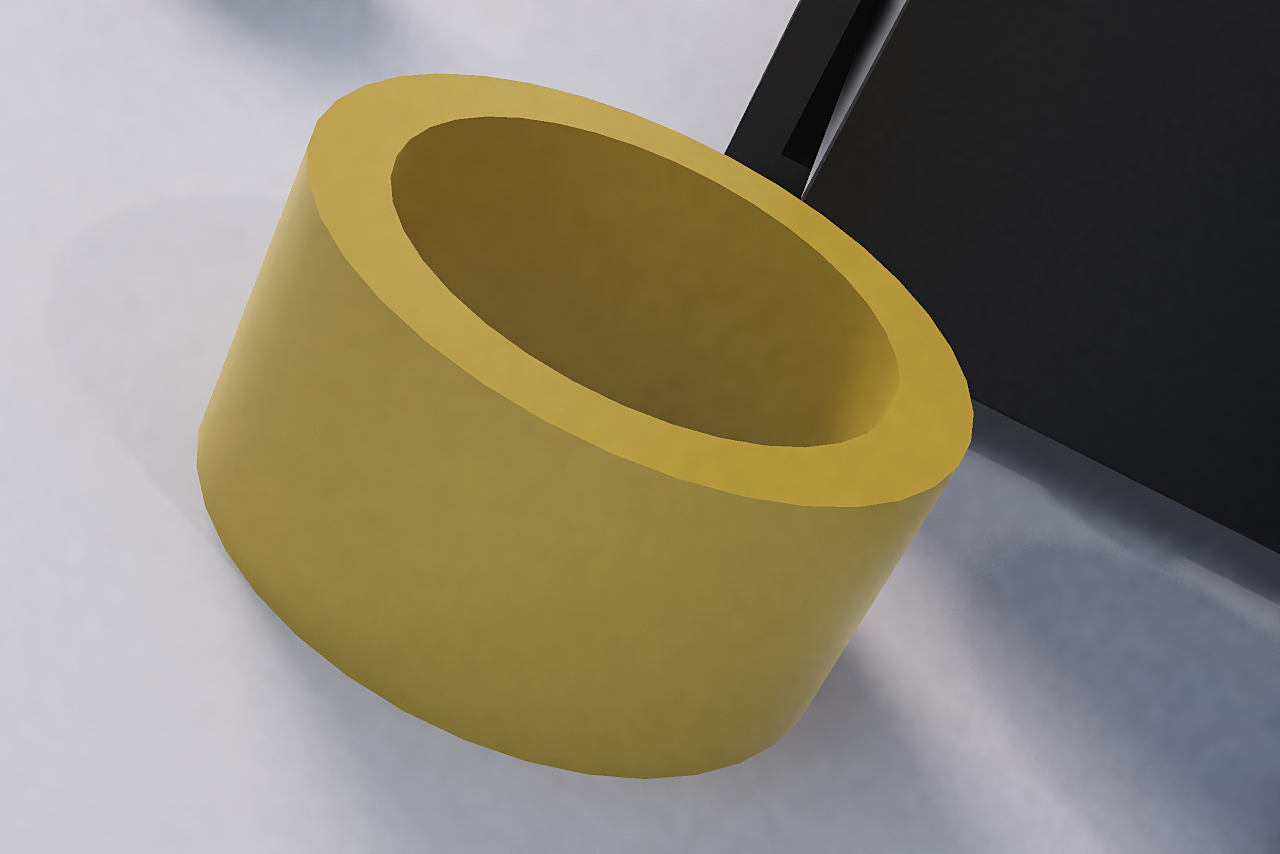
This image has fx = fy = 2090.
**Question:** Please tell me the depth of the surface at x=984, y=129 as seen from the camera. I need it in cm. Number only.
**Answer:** 35.9

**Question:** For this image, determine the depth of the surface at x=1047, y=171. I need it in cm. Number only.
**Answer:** 36.0

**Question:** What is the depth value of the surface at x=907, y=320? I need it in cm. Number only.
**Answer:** 30.9

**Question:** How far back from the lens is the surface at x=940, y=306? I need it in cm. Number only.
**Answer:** 37.5

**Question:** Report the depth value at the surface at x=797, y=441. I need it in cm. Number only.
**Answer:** 31.9

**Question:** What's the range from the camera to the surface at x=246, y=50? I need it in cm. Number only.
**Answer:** 40.1

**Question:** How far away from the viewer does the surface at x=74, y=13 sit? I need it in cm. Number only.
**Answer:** 38.4

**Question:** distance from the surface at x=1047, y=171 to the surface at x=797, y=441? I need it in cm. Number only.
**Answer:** 7.7

